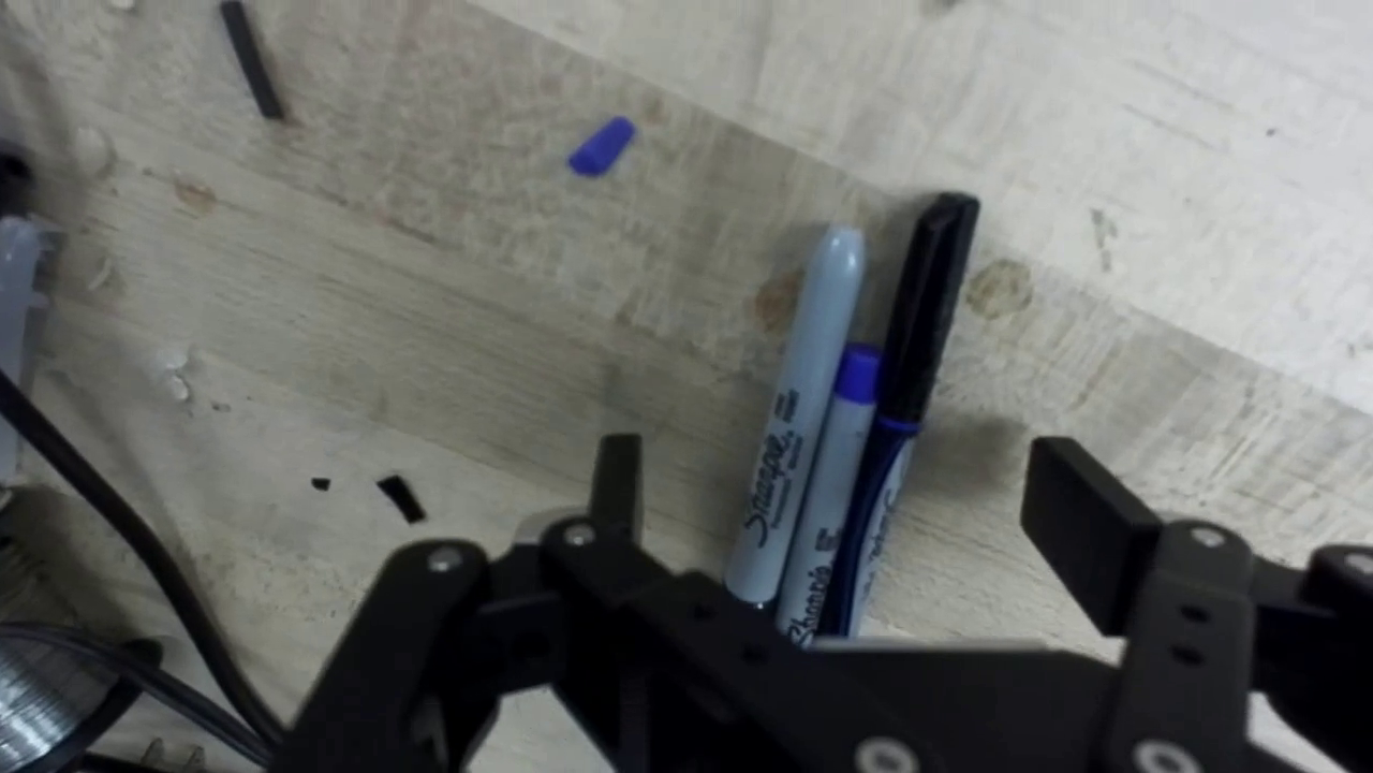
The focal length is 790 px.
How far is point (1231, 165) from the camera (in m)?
0.141
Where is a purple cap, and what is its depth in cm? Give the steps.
Location: (855, 384)
Edges: (854, 402), (860, 343)
Apparent size = sqrt((860 - 854)^2 + (402 - 343)^2) = 59 px
True size ≈ 1.2 cm
Distance = focal length * true size / apparent size = 790 * 1.2 / 59 = 16.1 cm
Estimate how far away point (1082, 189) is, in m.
0.145
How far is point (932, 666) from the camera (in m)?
0.093
